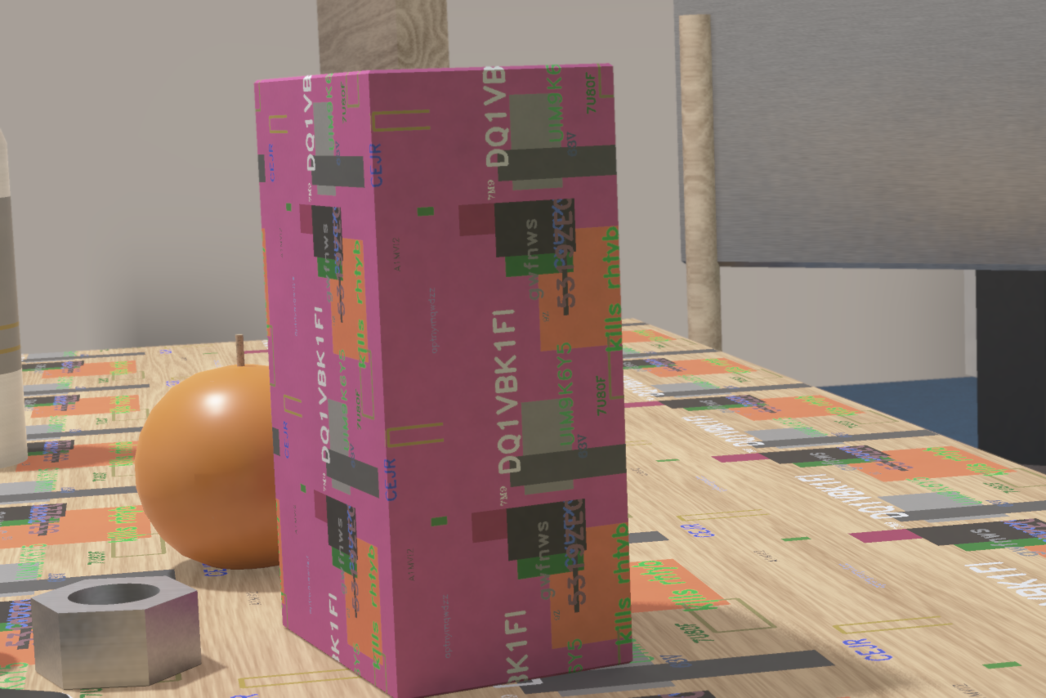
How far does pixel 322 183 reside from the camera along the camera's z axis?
20.88 inches

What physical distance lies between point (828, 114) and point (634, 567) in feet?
3.443

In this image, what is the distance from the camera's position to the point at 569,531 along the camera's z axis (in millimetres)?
528

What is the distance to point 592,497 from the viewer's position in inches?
20.89

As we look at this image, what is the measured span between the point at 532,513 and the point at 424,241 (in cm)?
7.5

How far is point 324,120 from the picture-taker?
20.68 inches

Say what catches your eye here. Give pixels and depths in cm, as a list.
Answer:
- nut [116,632]: 53.4 cm

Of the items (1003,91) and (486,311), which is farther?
(1003,91)

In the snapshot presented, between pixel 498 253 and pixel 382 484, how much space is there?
6.4 centimetres

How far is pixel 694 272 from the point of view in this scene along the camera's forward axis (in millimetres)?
1716

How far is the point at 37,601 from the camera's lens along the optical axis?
1.794ft

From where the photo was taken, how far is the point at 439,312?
1.666 feet

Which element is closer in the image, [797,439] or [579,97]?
[579,97]

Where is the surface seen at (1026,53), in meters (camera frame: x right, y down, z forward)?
(0.378, -0.222, 1.555)

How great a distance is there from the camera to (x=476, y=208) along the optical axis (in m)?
0.509

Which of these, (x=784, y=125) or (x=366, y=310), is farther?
(x=784, y=125)

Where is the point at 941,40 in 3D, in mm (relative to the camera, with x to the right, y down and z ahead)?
(321, -237, 1590)

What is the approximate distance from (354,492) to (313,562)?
0.043 m
